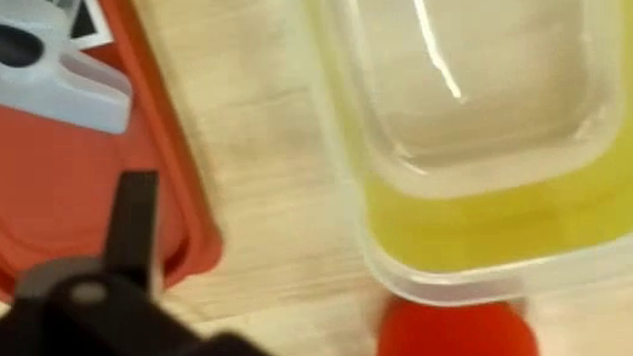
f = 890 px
Tell me how far into the scene the red lid at pixel (35, 193) sits, measured from the camera. Use cm. Answer in JSON.
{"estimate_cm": 38.6}
Estimate the camera's range to the red cup at pixel (455, 355). Use cm. Answer in JSON.
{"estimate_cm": 36.8}
Which of the spot at (591, 214) and the spot at (600, 294) is at the front, depth-wise? Answer in JSON.
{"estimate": "spot at (591, 214)"}
What's the depth of the spot at (239, 63) in this frame? Use cm. Answer in JSON.
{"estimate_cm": 35.1}
